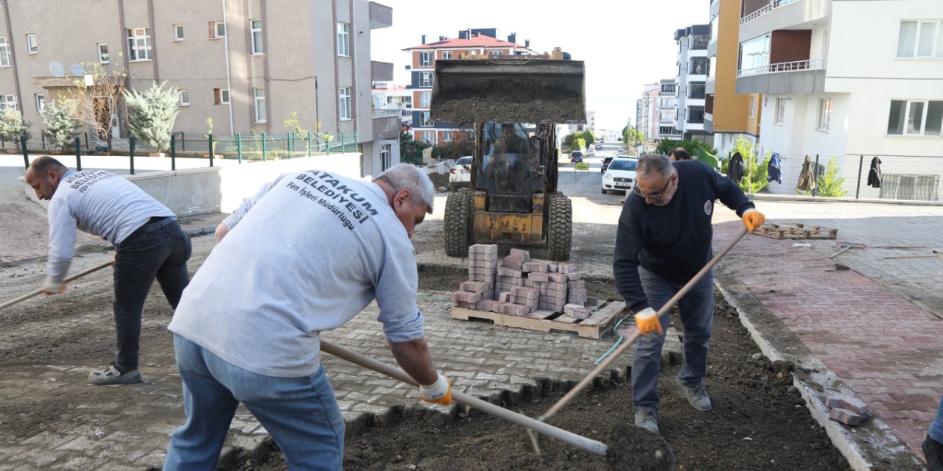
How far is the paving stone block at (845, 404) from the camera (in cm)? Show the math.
Opposite edges: (825, 402), (870, 411)
True span ~ 29.3 cm
Span in pixels = sqrt((870 - 825)**2 + (411 - 402)**2) = 46 px
Focal length ~ 650 px
Distance from the camera = focal length * true span / span in pixels = 650 * 29.3 / 46 = 414.0 cm
